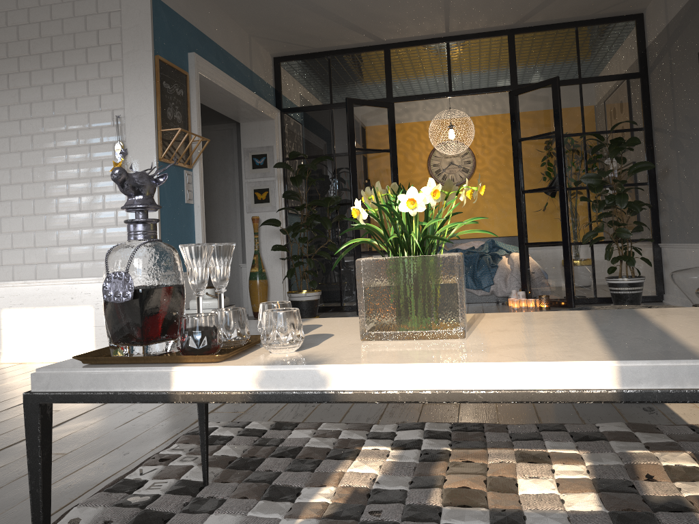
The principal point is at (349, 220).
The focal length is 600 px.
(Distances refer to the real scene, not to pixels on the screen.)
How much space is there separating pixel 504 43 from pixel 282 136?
2.68 meters

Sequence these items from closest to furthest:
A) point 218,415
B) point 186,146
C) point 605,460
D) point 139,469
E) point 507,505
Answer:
point 507,505 < point 605,460 < point 139,469 < point 218,415 < point 186,146

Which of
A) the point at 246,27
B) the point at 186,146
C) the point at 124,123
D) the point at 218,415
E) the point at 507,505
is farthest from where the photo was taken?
the point at 246,27

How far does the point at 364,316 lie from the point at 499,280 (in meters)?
5.83

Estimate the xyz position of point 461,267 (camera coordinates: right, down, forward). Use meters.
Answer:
(0.22, 0.09, 1.22)

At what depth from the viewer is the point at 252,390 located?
1.05m

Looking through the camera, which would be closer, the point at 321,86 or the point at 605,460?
the point at 605,460

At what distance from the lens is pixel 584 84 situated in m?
6.39

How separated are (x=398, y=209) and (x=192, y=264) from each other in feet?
1.58

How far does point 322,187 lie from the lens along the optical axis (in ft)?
22.7

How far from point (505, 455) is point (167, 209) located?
319 cm

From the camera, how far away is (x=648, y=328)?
1.24 m

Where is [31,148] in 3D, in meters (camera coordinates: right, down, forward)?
(-2.36, -0.54, 4.48)

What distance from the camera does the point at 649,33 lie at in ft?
20.1

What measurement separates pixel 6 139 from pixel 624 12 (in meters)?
5.89

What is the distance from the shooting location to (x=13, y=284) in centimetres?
447

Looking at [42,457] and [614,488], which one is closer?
[42,457]

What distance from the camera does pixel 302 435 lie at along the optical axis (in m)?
2.23

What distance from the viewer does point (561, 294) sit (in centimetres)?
604

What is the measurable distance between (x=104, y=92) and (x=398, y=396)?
4040mm

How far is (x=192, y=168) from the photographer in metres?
4.84

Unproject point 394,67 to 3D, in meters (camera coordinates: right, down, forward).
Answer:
(0.51, -1.73, 6.80)

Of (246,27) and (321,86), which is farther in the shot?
(321,86)
